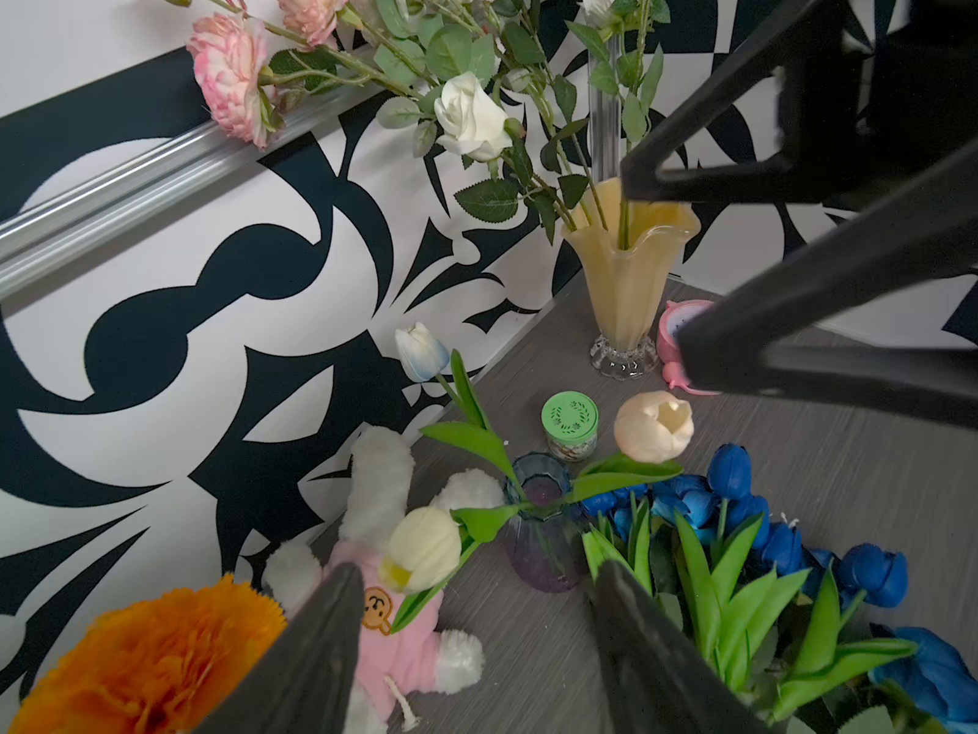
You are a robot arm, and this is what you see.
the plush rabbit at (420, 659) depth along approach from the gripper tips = 15 cm
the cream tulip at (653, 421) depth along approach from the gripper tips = 10 cm
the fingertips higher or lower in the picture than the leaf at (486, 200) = lower
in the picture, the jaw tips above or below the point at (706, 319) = below
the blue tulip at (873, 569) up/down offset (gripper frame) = 20 cm down
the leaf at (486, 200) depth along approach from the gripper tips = 30 cm
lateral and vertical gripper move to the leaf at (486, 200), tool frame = 1 cm to the right; 4 cm up
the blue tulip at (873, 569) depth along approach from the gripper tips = 15 cm
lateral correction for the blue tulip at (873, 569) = right
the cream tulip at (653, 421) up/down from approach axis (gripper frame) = 3 cm down
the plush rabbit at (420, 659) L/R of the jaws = left
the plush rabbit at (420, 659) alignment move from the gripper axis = 4 cm to the left; 31 cm down
